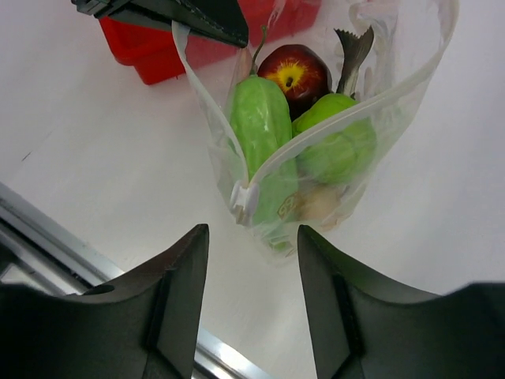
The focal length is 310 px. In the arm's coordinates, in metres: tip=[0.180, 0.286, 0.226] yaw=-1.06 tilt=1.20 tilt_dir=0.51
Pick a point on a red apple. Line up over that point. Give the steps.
Red apple: at (293, 66)
Going straight down, the gripper lands at: (254, 270)
Offset right in the picture ≈ 0.036 m
Offset up in the picture ≈ 0.167 m
Picture right, in the arm's axes = (cos(yaw), sin(yaw)) = (cos(-1.06), sin(-1.06)) = (0.489, -0.872)
Picture up, in the arm's axes = (-sin(yaw), cos(yaw)) = (0.872, 0.489)
Move = offset right · picture right + offset up · picture up = 0.036 · (0.489, -0.872) + 0.167 · (0.872, 0.489) = (0.163, 0.050) m
Goal = tip + move = (0.180, 0.286) + (0.163, 0.050) = (0.343, 0.336) m
Distance to move = √(0.163² + 0.050²) = 0.170 m
Lined up before moving (within 0.02 m)? 0.170 ≥ 0.02, so no
